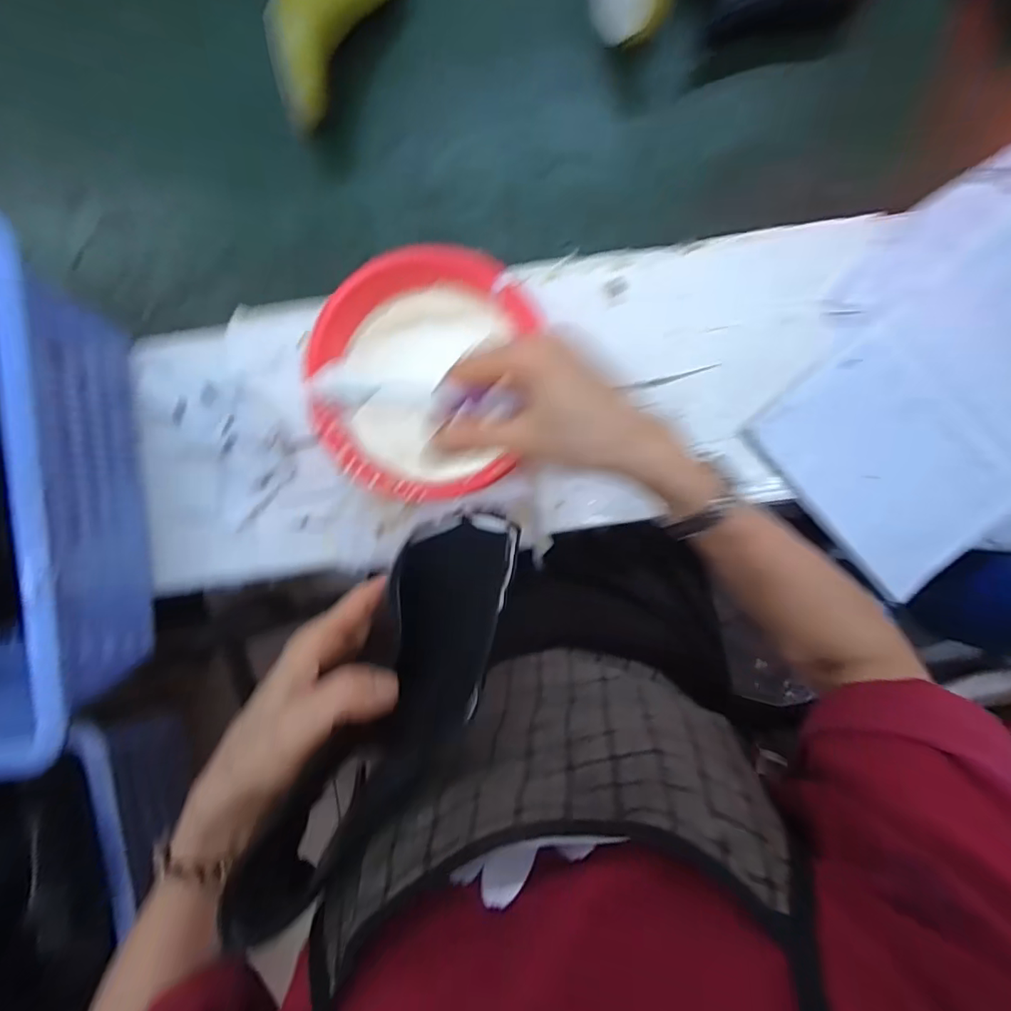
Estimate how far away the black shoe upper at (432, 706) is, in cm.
28.2
